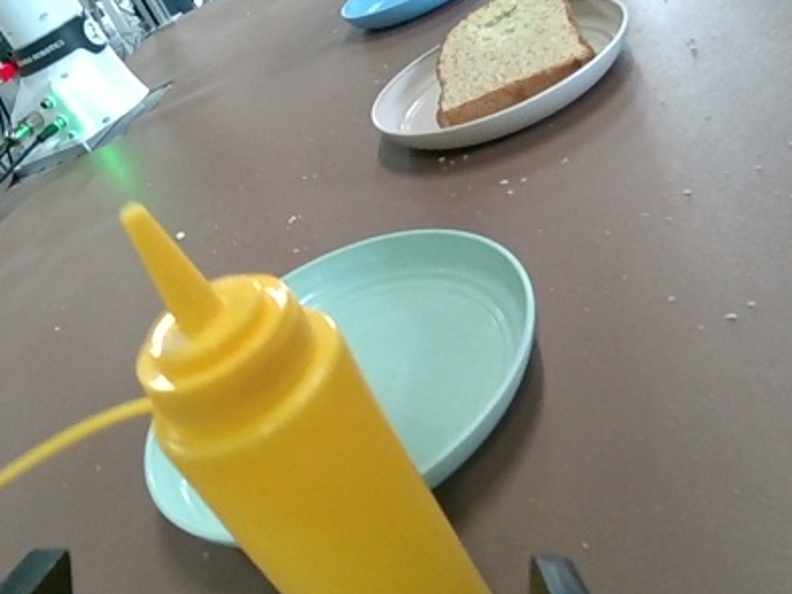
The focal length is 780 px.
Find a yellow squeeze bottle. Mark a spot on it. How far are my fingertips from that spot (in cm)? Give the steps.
Where the fingertips would meet: at (308, 573), depth ≈ 16.4 cm
Yellow squeeze bottle: at (271, 421), depth ≈ 15.8 cm
Forward = object depth - fingertip depth = 15.8 - 16.4 = -0.6 cm
Right of the fingertips ≈ -0.7 cm
Down from the fingertips ≈ -3.3 cm
Straight-line distance = √(forward² + right² + down²) = √((-0.6)² + (-0.7)² + (-3.3)²) = 3.4 cm
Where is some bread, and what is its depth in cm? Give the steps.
Position in the image: (522, 43)
Opposite edges: (440, 85), (574, 16)
Size in the image = √((574 - 440)² + (85 - 16)²) = 151 px
Real size ≈ 10.8 cm
Depth = focal length × real size / size in the image = 780 × 10.8 / 151 = 55.8 cm
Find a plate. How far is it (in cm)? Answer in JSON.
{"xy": [432, 305], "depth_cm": 39.4}
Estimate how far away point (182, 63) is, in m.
1.26
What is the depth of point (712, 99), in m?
0.45
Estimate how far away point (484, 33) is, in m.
0.61
